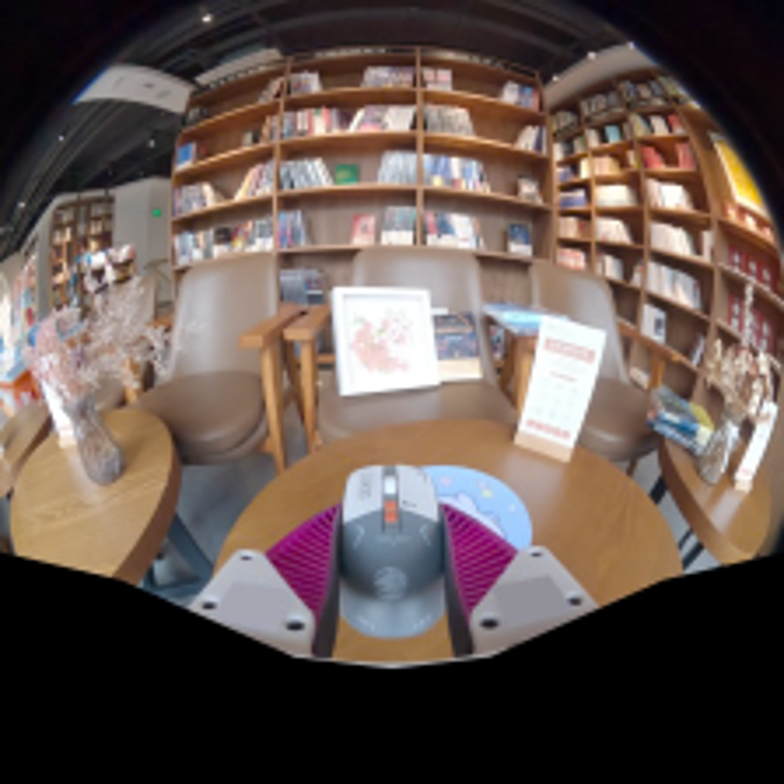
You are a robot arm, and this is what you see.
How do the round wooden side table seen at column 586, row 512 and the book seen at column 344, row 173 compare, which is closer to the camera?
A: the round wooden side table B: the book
A

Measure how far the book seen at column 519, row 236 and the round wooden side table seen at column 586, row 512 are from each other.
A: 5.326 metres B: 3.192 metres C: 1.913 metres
C

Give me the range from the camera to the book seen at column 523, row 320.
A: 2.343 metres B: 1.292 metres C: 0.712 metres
C

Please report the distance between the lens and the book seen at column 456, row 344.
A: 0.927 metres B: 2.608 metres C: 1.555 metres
A

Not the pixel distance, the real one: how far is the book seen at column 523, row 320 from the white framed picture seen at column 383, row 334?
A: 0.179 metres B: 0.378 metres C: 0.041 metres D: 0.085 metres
B

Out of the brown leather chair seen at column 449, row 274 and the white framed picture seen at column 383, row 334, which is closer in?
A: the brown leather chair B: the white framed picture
B

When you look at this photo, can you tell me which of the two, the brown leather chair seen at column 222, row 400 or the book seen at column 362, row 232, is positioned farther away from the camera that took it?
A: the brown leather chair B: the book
B

